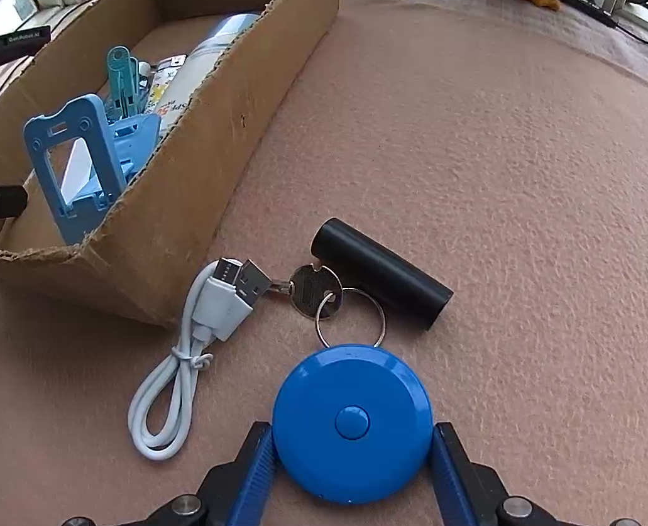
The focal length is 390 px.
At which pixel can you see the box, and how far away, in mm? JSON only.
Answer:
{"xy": [198, 146], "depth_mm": 121}

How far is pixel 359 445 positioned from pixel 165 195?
9.5 centimetres

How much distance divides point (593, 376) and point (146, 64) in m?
0.307

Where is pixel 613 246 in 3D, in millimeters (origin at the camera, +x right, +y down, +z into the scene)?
(133, -14, 145)

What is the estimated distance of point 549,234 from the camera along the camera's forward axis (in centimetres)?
15.0

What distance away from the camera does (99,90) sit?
24.0 cm

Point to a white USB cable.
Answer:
(185,367)

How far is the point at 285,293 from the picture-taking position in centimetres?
14.6

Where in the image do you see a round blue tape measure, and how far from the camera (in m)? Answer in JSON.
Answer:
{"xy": [352, 423], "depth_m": 0.107}

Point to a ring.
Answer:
(383, 317)

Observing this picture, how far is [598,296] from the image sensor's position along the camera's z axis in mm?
134

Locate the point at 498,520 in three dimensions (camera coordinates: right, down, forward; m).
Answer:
(0.037, 0.053, 0.063)

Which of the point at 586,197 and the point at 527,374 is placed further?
the point at 586,197

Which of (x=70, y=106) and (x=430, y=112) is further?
(x=430, y=112)

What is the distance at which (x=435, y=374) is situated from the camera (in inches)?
5.00

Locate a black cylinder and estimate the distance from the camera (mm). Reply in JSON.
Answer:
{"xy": [381, 272], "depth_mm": 132}

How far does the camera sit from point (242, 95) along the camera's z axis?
0.142m

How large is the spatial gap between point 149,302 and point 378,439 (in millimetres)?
87

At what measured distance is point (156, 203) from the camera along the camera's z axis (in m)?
0.107

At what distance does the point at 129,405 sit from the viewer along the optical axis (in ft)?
0.430

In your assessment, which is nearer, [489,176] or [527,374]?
[527,374]

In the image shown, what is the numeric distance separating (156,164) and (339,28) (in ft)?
0.671
